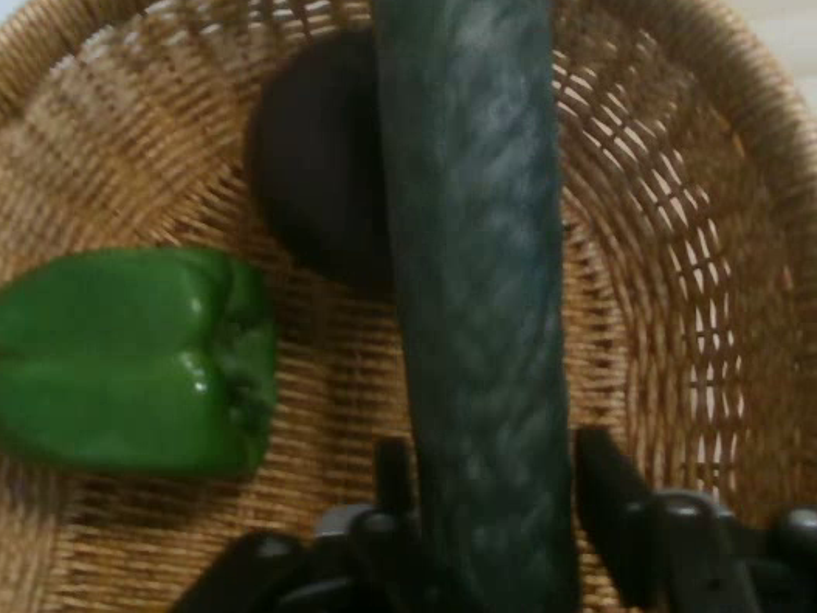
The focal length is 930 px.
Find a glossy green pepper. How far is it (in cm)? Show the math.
Location: (130, 362)
Endpoints: (122, 473), (128, 249)
Size in the image = √((128 − 122)² + (473 − 249)²) = 224 px
Actual size ≈ 6.1 cm
Distance = focal length × actual size ÷ size in the image = 930 × 6.1 ÷ 224 = 25.3 cm
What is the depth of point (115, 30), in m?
0.296
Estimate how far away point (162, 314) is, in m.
0.253
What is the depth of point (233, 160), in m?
0.313
